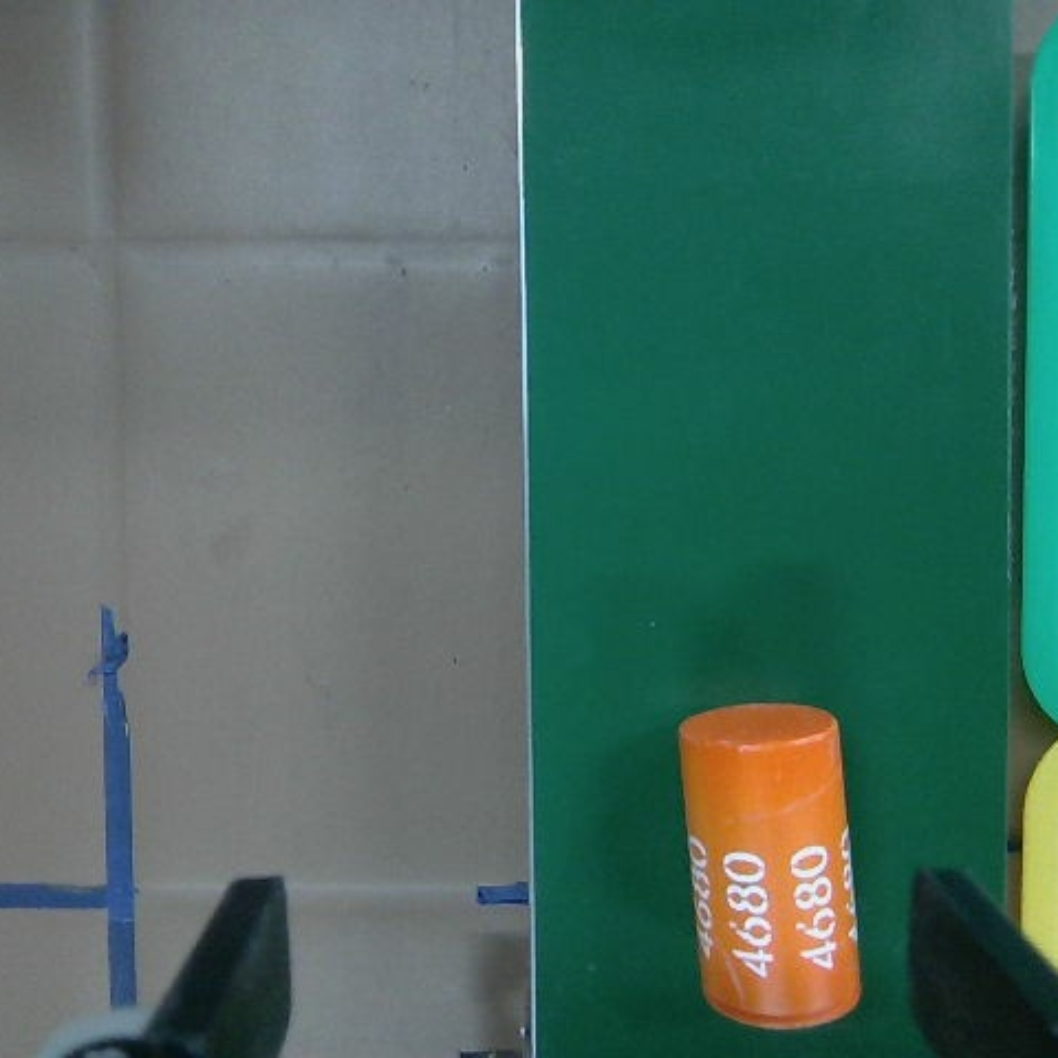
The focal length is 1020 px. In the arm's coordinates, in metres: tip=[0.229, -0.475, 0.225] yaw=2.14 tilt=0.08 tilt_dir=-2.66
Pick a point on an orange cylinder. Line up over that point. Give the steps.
Orange cylinder: at (761, 765)
Spot straight below the gripper: (556, 712)
Gap right in the picture ~ 0.053 m
Gap up in the picture ~ -0.008 m
Picture right, in the arm's axes = (cos(yaw), sin(yaw)) = (cos(2.14), sin(2.14)) = (-0.539, 0.842)
Picture up, in the arm's axes = (-sin(yaw), cos(yaw)) = (-0.842, -0.539)
Move = gap right * picture right + gap up * picture up = 0.053 * (-0.539, 0.842) + (-0.008) * (-0.842, -0.539) = (-0.022, 0.049) m
New position = tip + move = (0.229, -0.475) + (-0.022, 0.049) = (0.207, -0.426) m
Distance to move = sqrt((-0.022)**2 + 0.049**2) = 0.054 m
Lined up to begin with (within 0.02 m)? 0.054 >= 0.02, so no
